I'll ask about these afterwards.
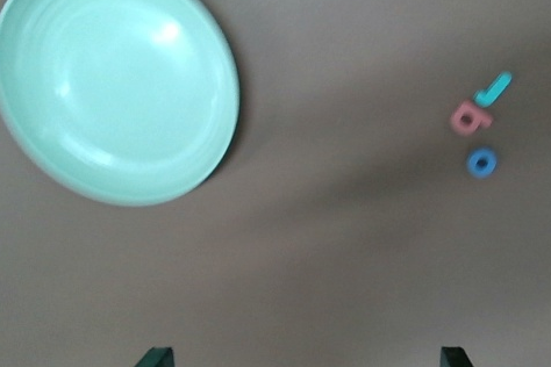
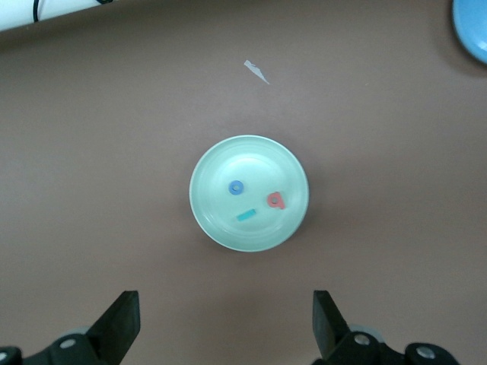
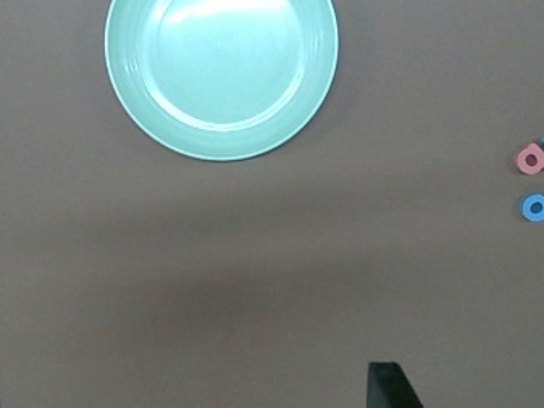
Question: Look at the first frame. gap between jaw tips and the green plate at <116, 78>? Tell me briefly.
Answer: My estimate: 0.319 m.

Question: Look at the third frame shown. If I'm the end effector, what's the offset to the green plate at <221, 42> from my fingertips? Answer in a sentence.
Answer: I'd say 0.007 m right, 0.114 m up and 0.394 m forward.

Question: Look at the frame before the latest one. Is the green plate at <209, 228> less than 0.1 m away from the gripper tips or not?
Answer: No

